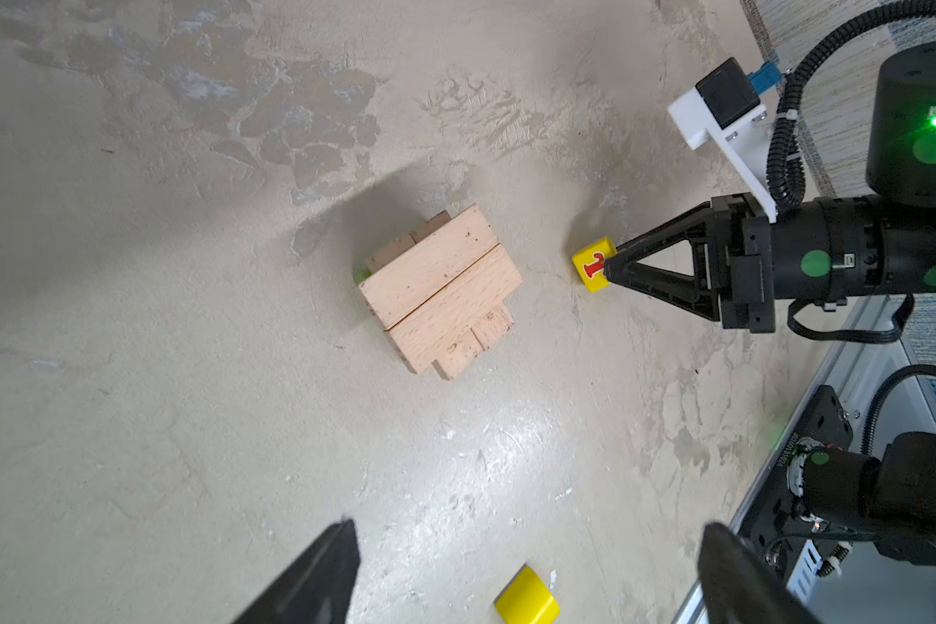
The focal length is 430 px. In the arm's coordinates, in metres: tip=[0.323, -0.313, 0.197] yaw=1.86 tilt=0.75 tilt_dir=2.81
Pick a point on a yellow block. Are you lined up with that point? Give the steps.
Yellow block: at (525, 604)
Spot straight below the gripper: (372, 386)
Error right in the image ≈ 0.093 m
Error up in the image ≈ -0.129 m
Image right, in the arm's axes = (cos(yaw), sin(yaw)) = (cos(1.86), sin(1.86)) = (-0.285, 0.958)
Image up, in the arm's axes = (-sin(yaw), cos(yaw)) = (-0.958, -0.285)
Move = error right * image right + error up * image up = 0.093 * (-0.285, 0.958) + (-0.129) * (-0.958, -0.285) = (0.097, 0.126) m
Target = tip + move = (0.323, -0.313) + (0.097, 0.126) = (0.420, -0.187) m
Distance to move = sqrt(0.097^2 + 0.126^2) = 0.159 m
Lined up (within 0.02 m)? 0.159 >= 0.02, so no
